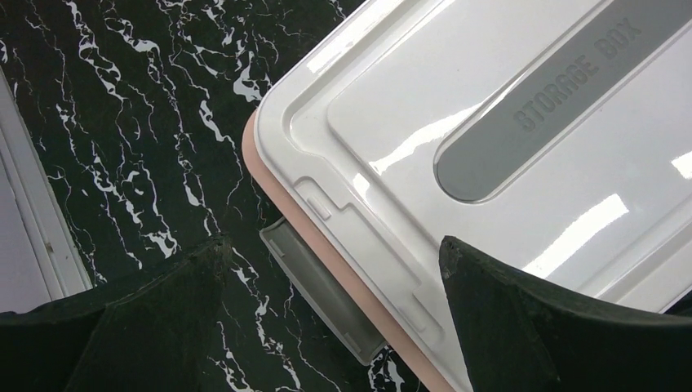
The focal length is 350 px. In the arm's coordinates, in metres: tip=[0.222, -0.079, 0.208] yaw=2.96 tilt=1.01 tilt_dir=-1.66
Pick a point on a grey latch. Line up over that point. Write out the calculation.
Grey latch: pixel (332, 304)
Where the gripper would land: (346, 241)
Offset right in the image ~ -0.011 m
Offset up in the image ~ -0.036 m
Image right, in the arm's axes = (cos(yaw), sin(yaw)) = (cos(2.96), sin(2.96)) = (-0.984, 0.181)
Image up, in the arm's axes = (-sin(yaw), cos(yaw)) = (-0.181, -0.984)
Move = offset right * image right + offset up * image up = -0.011 * (-0.984, 0.181) + (-0.036) * (-0.181, -0.984) = (0.017, 0.033) m
Target = tip + move = (0.222, -0.079) + (0.017, 0.033) = (0.239, -0.046) m
Distance to move = sqrt(0.017**2 + 0.033**2) = 0.037 m
Lined up before the move (within 0.02 m)? 0.037 >= 0.02, so no
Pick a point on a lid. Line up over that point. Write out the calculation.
Lid: pixel (476, 122)
Where the gripper would land: (346, 241)
Offset right in the image ~ 0.069 m
Offset up in the image ~ 0.061 m
Image right, in the arm's axes = (cos(yaw), sin(yaw)) = (cos(2.96), sin(2.96)) = (-0.984, 0.181)
Image up, in the arm's axes = (-sin(yaw), cos(yaw)) = (-0.181, -0.984)
Move = offset right * image right + offset up * image up = 0.069 * (-0.984, 0.181) + 0.061 * (-0.181, -0.984) = (-0.079, -0.048) m
Target = tip + move = (0.222, -0.079) + (-0.079, -0.048) = (0.143, -0.127) m
Distance to move = sqrt((-0.079)**2 + (-0.048)**2) = 0.092 m
Lined up before the move (within 0.02 m)? 0.092 >= 0.02, so no
